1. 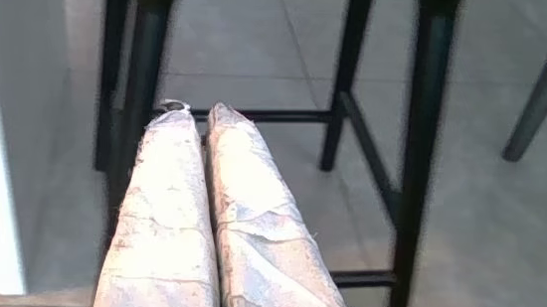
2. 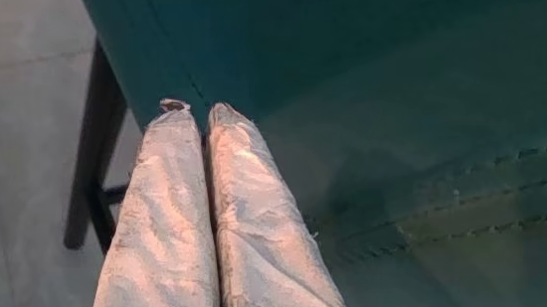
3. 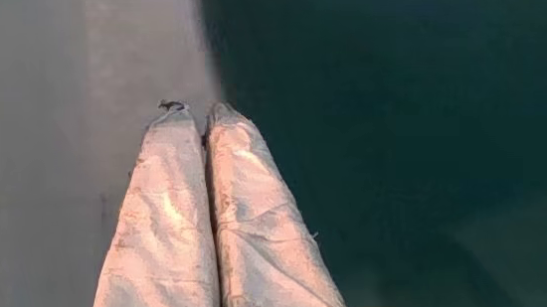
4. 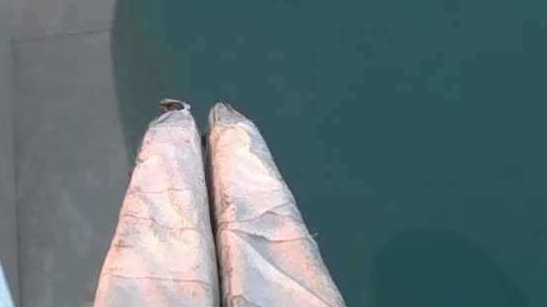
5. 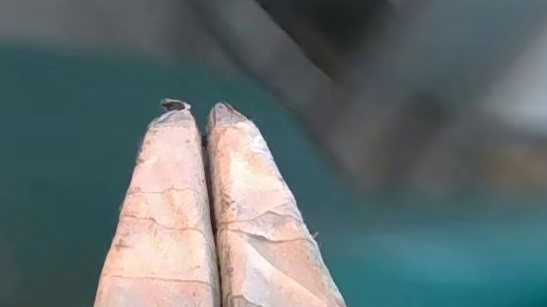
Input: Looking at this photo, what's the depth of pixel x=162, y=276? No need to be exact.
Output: 4 inches
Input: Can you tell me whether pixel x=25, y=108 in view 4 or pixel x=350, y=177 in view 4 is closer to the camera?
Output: Pixel x=350, y=177 in view 4
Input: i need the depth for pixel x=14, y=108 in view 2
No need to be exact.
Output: 37 inches
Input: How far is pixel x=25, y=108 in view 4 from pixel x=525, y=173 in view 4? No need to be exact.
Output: 39 inches
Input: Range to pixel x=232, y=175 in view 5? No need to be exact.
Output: 4 inches
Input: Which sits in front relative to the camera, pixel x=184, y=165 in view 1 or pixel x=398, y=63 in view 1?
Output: Pixel x=184, y=165 in view 1
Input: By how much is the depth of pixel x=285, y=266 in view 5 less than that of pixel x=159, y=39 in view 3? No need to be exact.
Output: 49 inches
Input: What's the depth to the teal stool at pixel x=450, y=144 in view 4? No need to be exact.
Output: 9 inches
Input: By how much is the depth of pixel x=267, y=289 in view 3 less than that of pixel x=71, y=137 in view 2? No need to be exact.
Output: 33 inches
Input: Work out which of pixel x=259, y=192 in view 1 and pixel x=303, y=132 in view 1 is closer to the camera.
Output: Pixel x=259, y=192 in view 1
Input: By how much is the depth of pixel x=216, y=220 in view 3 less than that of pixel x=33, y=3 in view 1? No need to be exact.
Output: 31 inches
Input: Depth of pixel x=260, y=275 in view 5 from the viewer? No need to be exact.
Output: 4 inches
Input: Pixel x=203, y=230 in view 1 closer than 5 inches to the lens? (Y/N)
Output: Y
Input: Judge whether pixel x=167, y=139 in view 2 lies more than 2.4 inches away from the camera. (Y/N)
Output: Y
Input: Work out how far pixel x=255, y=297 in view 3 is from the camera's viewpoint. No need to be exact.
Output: 4 inches
